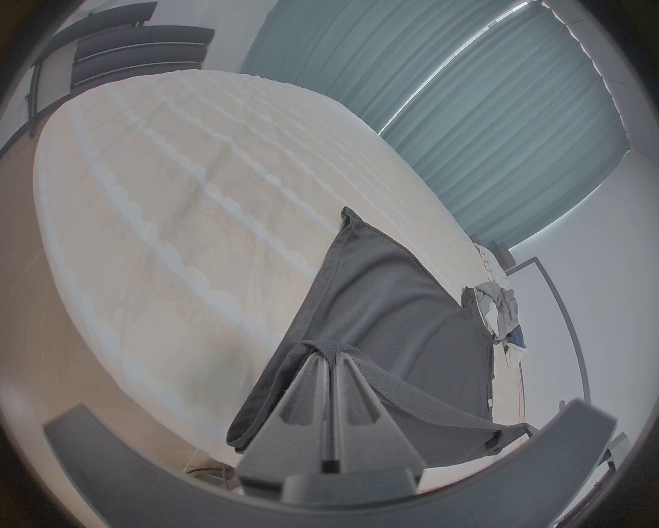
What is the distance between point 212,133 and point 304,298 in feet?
0.83

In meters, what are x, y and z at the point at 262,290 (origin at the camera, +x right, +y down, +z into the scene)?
(-0.055, 0.022, 0.141)

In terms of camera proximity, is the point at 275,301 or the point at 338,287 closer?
the point at 275,301

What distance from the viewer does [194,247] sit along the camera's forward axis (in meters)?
0.12

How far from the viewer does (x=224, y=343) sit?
107mm

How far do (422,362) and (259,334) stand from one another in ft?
0.67

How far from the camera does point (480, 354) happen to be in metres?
0.34

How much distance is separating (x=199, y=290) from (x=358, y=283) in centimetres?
15.9

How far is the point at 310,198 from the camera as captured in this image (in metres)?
0.24

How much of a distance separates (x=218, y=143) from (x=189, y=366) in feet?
0.81

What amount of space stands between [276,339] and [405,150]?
169.1 centimetres

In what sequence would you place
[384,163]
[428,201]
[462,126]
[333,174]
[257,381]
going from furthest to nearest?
1. [462,126]
2. [428,201]
3. [384,163]
4. [333,174]
5. [257,381]

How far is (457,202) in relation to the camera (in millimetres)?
1367

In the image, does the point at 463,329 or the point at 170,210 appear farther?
the point at 463,329

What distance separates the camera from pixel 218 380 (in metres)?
0.09

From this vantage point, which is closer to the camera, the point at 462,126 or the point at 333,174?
the point at 333,174

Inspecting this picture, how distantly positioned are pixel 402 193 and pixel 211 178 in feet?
1.69

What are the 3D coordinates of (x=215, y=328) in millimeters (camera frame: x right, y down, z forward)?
(-79, 45, 108)

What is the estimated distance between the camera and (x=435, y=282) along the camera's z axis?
0.34m

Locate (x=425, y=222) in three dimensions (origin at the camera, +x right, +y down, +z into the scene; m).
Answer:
(0.303, -0.131, 0.513)

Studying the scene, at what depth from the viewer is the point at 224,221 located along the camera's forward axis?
14.8 centimetres

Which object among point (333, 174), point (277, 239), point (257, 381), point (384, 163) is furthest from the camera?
point (384, 163)

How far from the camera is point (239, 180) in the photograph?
0.585ft
